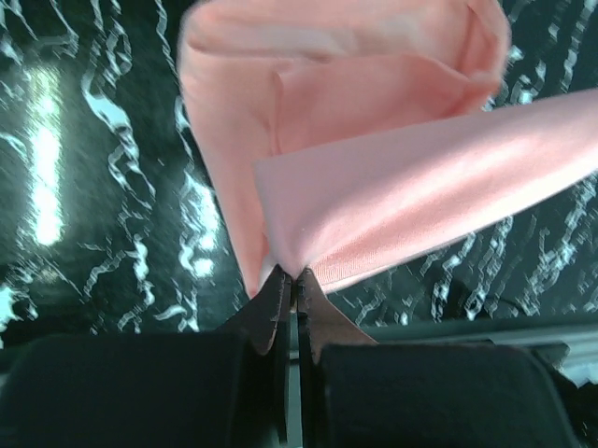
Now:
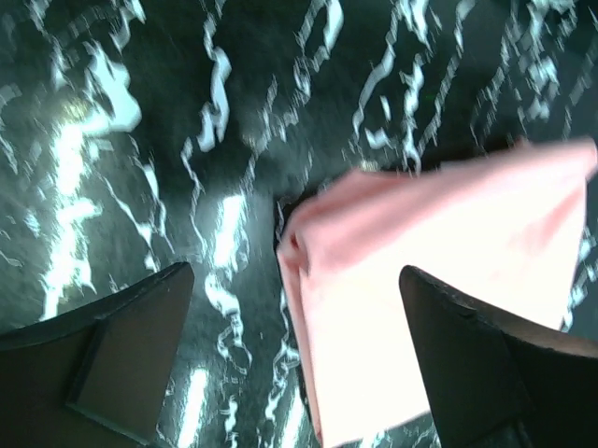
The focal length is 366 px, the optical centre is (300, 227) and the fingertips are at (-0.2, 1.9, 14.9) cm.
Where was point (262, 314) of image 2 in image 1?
[157, 134]
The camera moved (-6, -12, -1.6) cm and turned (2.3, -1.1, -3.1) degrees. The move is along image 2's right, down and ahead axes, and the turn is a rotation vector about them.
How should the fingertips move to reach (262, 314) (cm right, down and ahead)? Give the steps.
Match in image 1: (157, 134)
Lens distortion: small
Corrected for the turn = (157, 134) rotated by (-2.3, 1.1, 3.1) degrees = (171, 143)
Parallax in y = 143 - 314 = -171 px
Pixels from centre = 143 - 227 = -84 px
Depth = (focal length × move down - pixels from centre × move ahead) / parallax = (366 × (-12) - (-84) × (-1.6)) / (-171) = (-4392 - 134.4) / (-171) = -4526.4 / (-171) = 26.5 cm
Right of the camera = (x - centre x) × depth / focal length = (262 - 300) × 26.5 / 366 = -2.8 cm
Down from the camera = (y - centre y) × depth / focal length = (314 - 227) × 26.5 / 366 = 6.3 cm
From the fingertips = (right, down, depth) - fingertips = (-2.8, 6.3, 26.5) - (-0.2, 1.9, 14.9) = (-2.6, 4.4, 11.6) cm
Between the fingers? no
